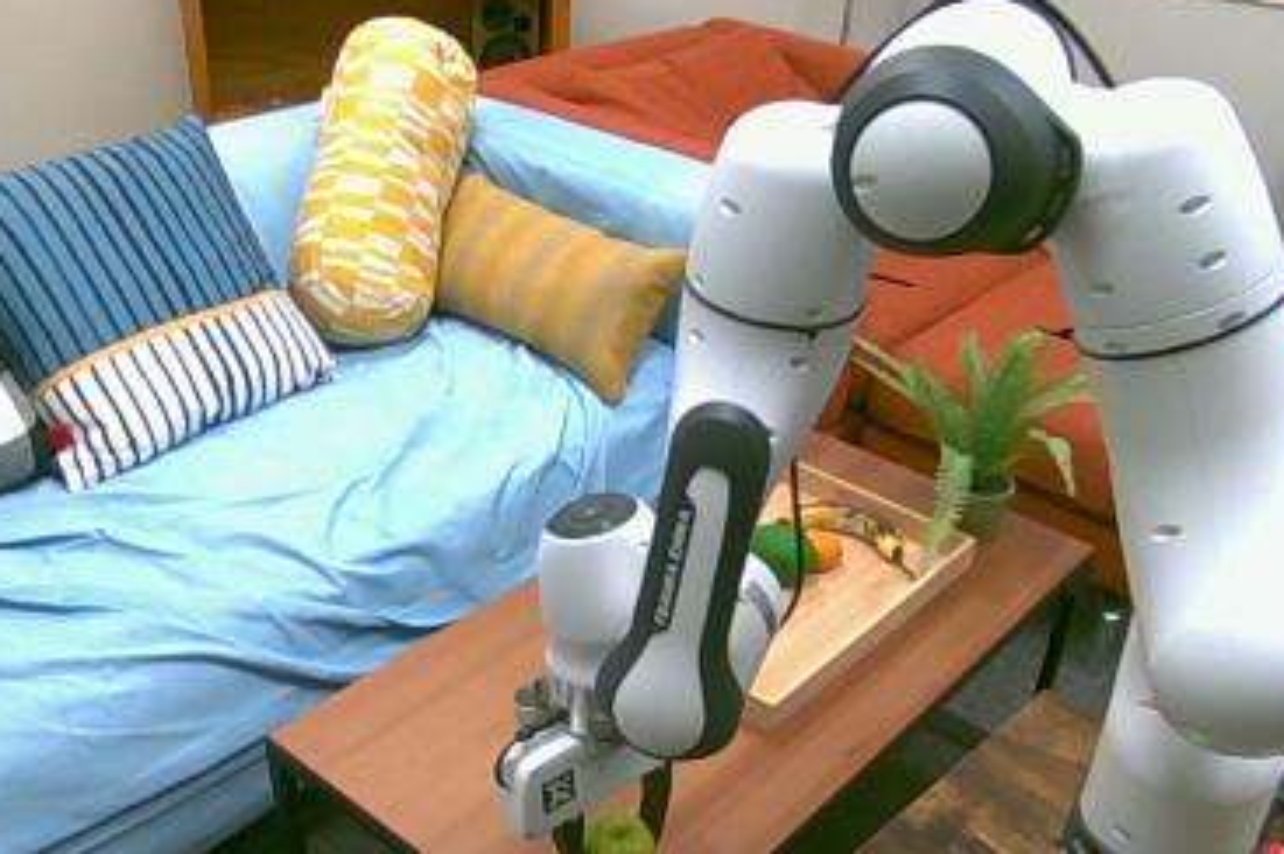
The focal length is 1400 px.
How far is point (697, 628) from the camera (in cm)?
89.4
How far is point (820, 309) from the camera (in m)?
0.828
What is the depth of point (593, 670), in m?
1.030
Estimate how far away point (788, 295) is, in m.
0.821
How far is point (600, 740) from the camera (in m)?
1.077
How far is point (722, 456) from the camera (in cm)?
84.6
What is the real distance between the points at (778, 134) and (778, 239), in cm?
5.8
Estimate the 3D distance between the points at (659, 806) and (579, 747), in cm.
13.8
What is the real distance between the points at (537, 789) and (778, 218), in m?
0.470
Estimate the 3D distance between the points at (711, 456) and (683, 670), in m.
0.145
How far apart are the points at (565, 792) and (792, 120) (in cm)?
53.0
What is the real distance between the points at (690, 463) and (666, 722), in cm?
17.8
